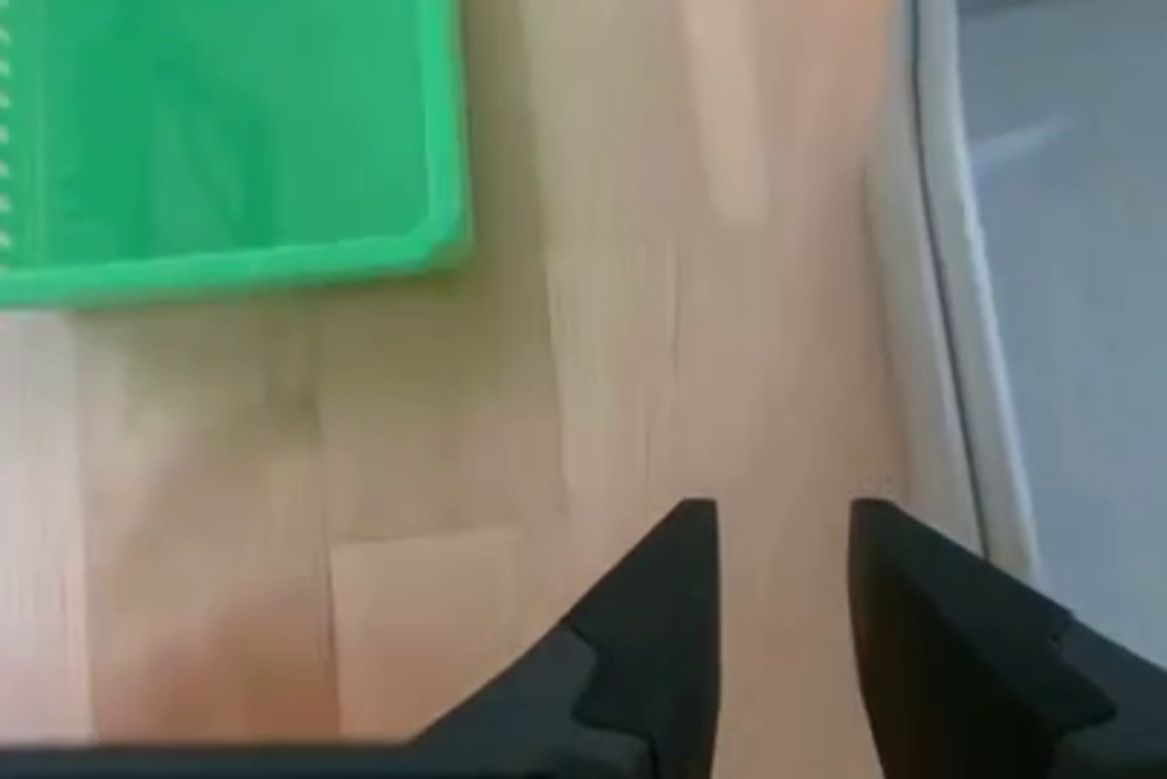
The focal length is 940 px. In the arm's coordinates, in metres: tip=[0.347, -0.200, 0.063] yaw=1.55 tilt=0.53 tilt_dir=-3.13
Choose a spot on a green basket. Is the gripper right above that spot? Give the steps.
Green basket: pixel (125, 88)
Going straight down, the gripper lands at: (771, 562)
Error right in the image ≈ -0.132 m
Error up in the image ≈ 0.094 m
Image right, in the arm's axes = (cos(yaw), sin(yaw)) = (cos(1.55), sin(1.55)) = (0.021, 1.000)
Image up, in the arm's axes = (-sin(yaw), cos(yaw)) = (-1.000, 0.021)
Move = error right * image right + error up * image up = -0.132 * (0.021, 1.000) + 0.094 * (-1.000, 0.021) = (-0.097, -0.130) m
Target = tip + move = (0.347, -0.200) + (-0.097, -0.130) = (0.250, -0.330) m
Distance to move = sqrt((-0.097)^2 + (-0.130)^2) = 0.162 m
Lined up (within 0.02 m)? 0.162 >= 0.02, so no
